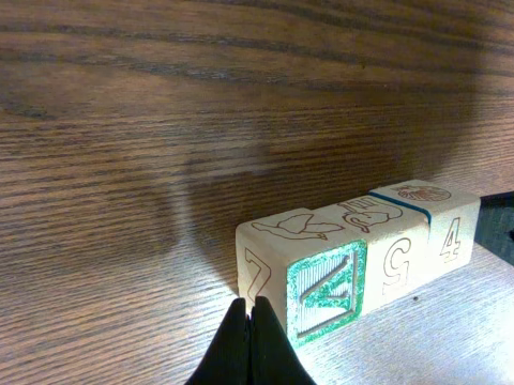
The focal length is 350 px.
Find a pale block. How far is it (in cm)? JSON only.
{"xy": [392, 226], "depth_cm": 11.5}
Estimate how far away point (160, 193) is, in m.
0.103
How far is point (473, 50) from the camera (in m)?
0.160
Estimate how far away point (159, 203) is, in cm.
10.3
